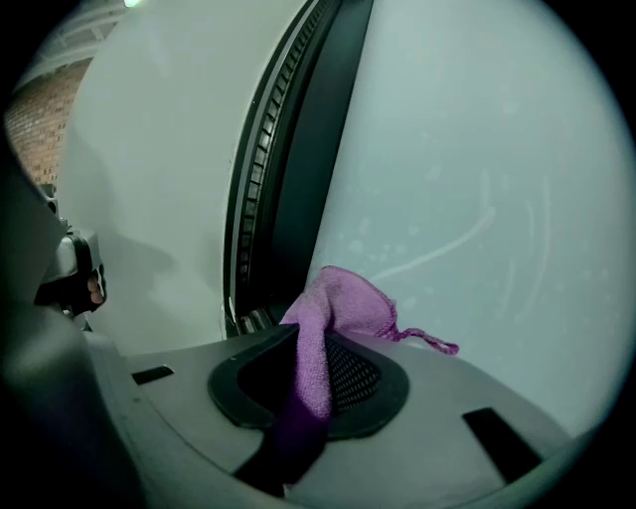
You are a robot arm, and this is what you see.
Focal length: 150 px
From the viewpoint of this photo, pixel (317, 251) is 167 mm away.
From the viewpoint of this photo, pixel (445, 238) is 74 mm away.
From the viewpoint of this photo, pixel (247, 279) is 138 mm away.
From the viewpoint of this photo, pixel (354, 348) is 77 mm away.
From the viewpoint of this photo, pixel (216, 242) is 193 mm away.
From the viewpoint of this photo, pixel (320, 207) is 156 mm away.
